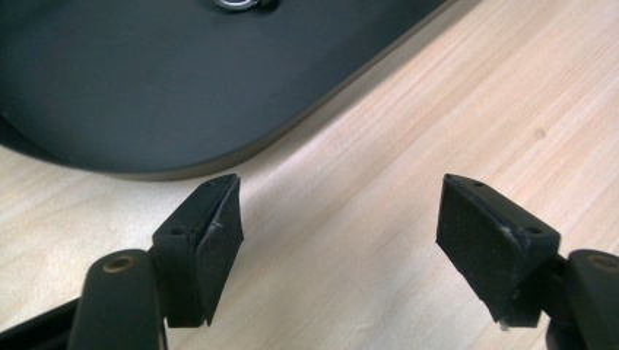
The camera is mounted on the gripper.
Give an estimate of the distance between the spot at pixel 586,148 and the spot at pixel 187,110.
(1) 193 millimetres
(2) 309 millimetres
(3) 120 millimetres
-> 1
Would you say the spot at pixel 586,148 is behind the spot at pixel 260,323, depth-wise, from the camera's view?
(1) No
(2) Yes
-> 2
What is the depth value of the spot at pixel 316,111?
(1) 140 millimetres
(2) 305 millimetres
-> 1
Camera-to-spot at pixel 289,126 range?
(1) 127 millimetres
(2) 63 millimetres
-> 1
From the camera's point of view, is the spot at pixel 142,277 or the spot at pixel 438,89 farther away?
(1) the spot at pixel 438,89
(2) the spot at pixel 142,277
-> 1
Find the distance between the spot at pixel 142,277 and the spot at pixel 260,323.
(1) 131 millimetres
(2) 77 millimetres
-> 2
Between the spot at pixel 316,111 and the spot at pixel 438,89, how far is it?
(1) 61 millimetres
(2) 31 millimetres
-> 1
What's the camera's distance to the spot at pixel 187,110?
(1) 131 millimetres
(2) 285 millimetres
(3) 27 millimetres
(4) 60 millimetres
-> 1
